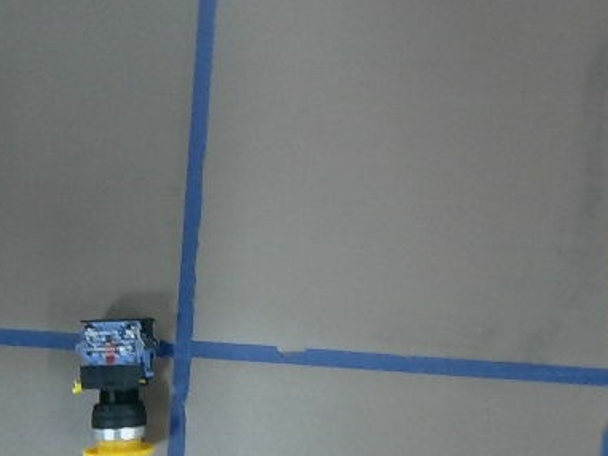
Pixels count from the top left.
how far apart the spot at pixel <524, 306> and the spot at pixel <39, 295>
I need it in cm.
27
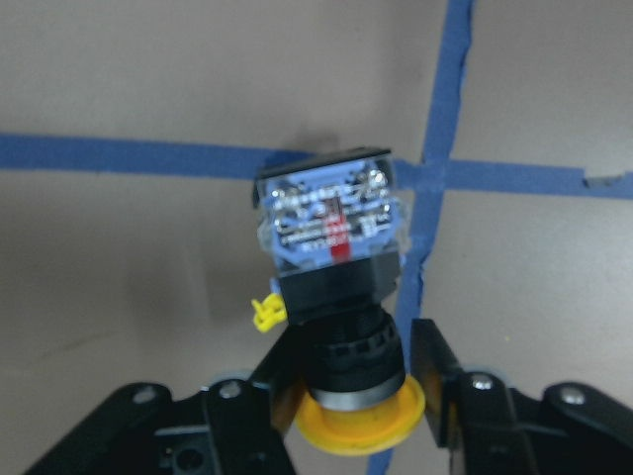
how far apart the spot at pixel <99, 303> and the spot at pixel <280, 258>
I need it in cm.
7
